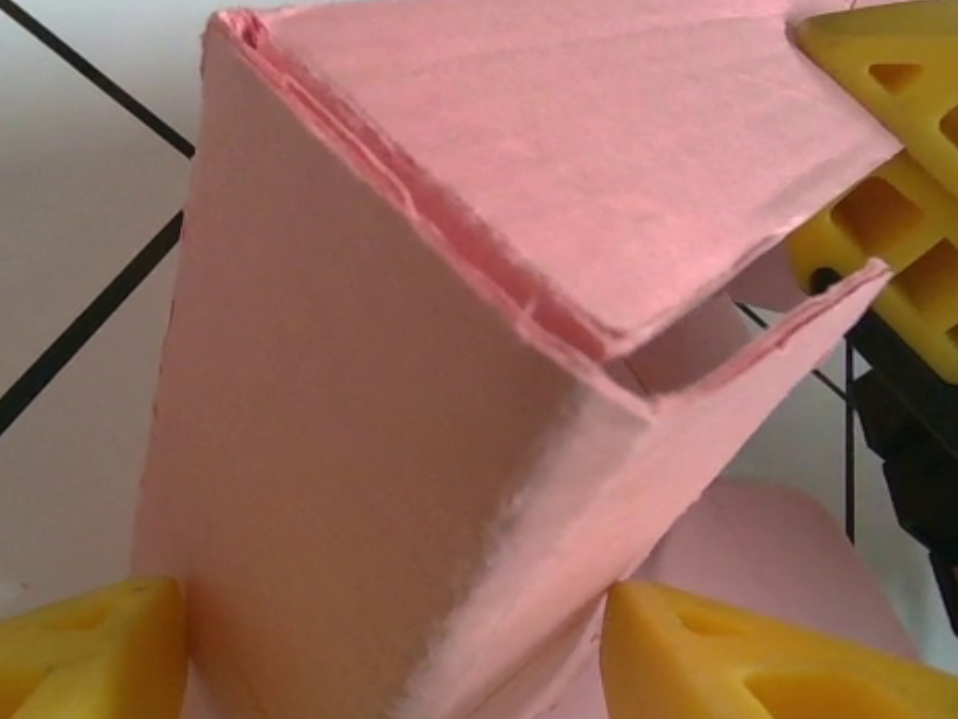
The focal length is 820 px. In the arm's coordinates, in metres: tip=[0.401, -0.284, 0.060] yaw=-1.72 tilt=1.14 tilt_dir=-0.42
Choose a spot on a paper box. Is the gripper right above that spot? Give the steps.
Paper box: pixel (407, 359)
Going straight down, the gripper lands at: (233, 690)
Error right in the picture: about -0.024 m (as if seen from straight overhead; perspective puts the point's pixel right of the landing spot)
Error up in the picture: about 0.004 m
Picture right, in the arm's axes = (cos(yaw), sin(yaw)) = (cos(-1.72), sin(-1.72)) = (-0.149, -0.989)
Picture up, in the arm's axes = (-sin(yaw), cos(yaw)) = (0.989, -0.149)
Move = error right * picture right + error up * picture up = -0.024 * (-0.149, -0.989) + 0.004 * (0.989, -0.149) = (0.008, 0.023) m
Goal = tip + move = (0.401, -0.284) + (0.008, 0.023) = (0.409, -0.261) m
Distance to move = sqrt(0.008^2 + 0.023^2) = 0.024 m
Lined up (within 0.02 m)? 0.024 >= 0.02, so no
